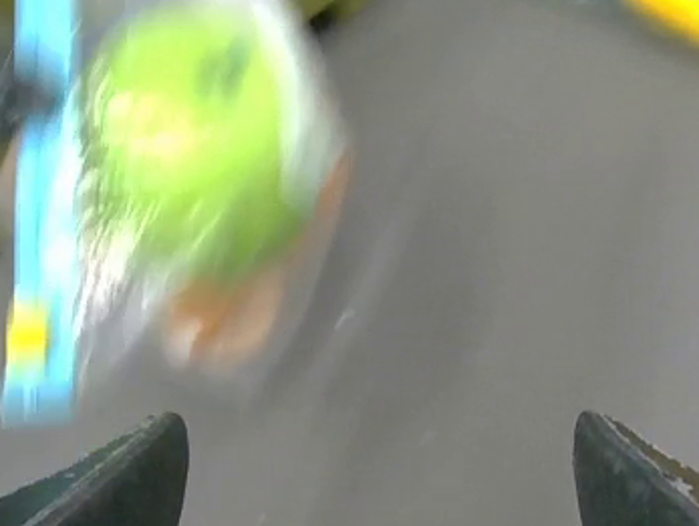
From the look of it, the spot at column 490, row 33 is 49 cm from the camera.
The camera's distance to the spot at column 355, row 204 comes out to 43 cm.
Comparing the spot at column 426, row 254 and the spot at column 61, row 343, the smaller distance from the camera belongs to the spot at column 61, row 343.
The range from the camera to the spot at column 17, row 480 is 38 cm.
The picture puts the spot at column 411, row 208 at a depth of 42 cm.
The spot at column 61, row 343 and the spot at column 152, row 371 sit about 21 cm from each other.
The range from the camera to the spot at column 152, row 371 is 40 cm.
